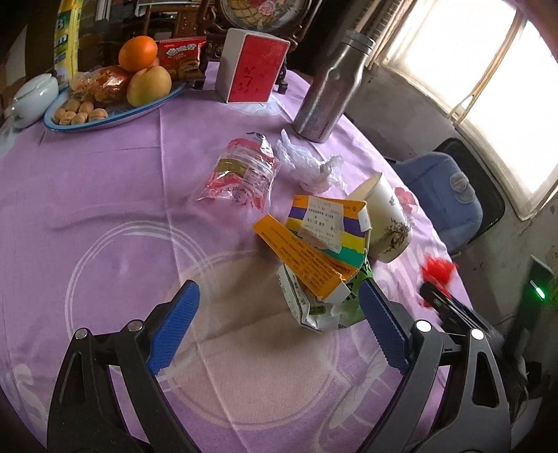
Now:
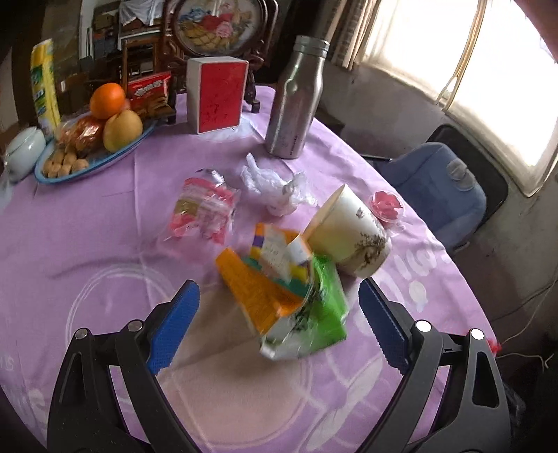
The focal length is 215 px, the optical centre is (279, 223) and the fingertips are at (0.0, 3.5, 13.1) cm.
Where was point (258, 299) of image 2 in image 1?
[311, 266]
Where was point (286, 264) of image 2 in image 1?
[337, 234]
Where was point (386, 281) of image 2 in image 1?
[400, 269]
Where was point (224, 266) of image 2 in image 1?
[265, 232]
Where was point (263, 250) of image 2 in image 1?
[305, 221]
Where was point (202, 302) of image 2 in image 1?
[236, 269]
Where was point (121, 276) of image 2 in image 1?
[141, 235]
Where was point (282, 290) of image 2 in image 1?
[331, 259]
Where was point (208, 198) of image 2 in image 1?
[256, 161]
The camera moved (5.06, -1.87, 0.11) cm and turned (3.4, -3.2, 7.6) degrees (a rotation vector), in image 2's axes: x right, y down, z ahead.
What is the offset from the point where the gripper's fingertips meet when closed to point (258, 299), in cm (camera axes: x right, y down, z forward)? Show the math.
In image 1: (311, 266)
Lens distortion: small
With the camera's turn undone = (311, 266) rotated by (-3.4, 3.2, -7.6) degrees = (330, 274)
Disparity in x = 330 - 258 = 72 px
Pixels from centre = 330 - 279 = 51 px
Depth = (focal length * move right - pixels from centre * move ahead) / disparity = (215 * 5.06 - 51 * 0.11) / 72 = (1087.9 - 5.61) / 72 = 1082.29 / 72 = 15.0 cm
Right of the camera ≈ -1.6 cm
Down from the camera ≈ 5.6 cm
Offset = (right, down, depth) - fingertips = (-1.6, 5.6, 15.0) - (0.0, 3.5, 13.1) = (-1.6, 2.1, 1.9) cm
If I closed now, would that point be between the fingertips? no
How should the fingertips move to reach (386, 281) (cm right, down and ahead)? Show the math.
In image 1: (400, 269)
Lens distortion: too large to triangulate
Depth by eye ≈ 23.9 cm
Right of the camera ≈ 13.4 cm
Down from the camera ≈ 7.4 cm
Offset = (right, down, depth) - fingertips = (13.4, 7.4, 23.9) - (0.0, 3.5, 13.1) = (13.4, 3.9, 10.8) cm
If I closed now, would that point be between the fingertips? no
